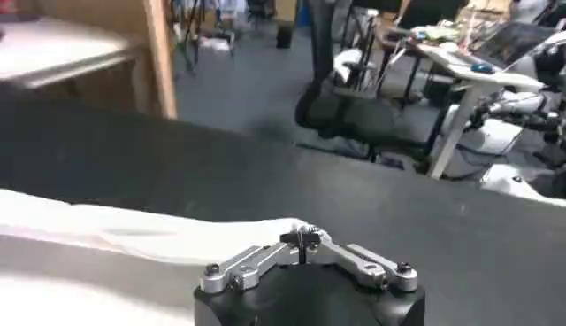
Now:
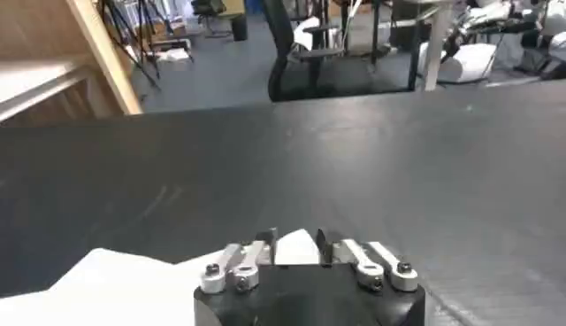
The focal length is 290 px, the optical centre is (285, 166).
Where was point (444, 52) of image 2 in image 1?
[469, 123]
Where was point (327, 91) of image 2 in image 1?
[351, 127]
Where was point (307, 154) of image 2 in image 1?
[313, 209]
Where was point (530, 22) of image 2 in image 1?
[553, 125]
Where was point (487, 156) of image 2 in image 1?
[461, 259]
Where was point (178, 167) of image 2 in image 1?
[203, 187]
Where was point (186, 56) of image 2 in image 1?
[227, 48]
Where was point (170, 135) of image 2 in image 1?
[202, 152]
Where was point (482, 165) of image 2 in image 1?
[453, 266]
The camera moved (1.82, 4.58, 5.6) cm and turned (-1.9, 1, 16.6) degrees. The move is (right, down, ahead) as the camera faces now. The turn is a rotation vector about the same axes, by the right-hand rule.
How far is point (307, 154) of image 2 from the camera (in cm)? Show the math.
Same point in image 1: (313, 209)
Lens distortion: small
Corrected for the turn = (313, 209) rotated by (1.9, -1, -16.6) degrees = (318, 190)
Shift in y = 190 - 154 = 36 px
Pixels from centre = 190 - 166 = 24 px
Depth = (focal length * move down - pixels from centre * move ahead) / shift = (290 * 4.58 - 24 * 5.6) / 36 = (1328.2 - 134.4) / 36 = 1193.8 / 36 = 33.2 cm
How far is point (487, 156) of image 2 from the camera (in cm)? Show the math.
Same point in image 1: (461, 259)
Lens distortion: small
Corrected for the turn = (461, 259) rotated by (1.9, -1, -16.6) degrees = (470, 195)
Shift in y = 195 - 156 = 39 px
Pixels from centre = 195 - 166 = 29 px
Depth = (focal length * move down - pixels from centre * move ahead) / shift = (290 * 4.58 - 29 * 5.6) / 39 = (1328.2 - 162.4) / 39 = 1165.8 / 39 = 29.9 cm
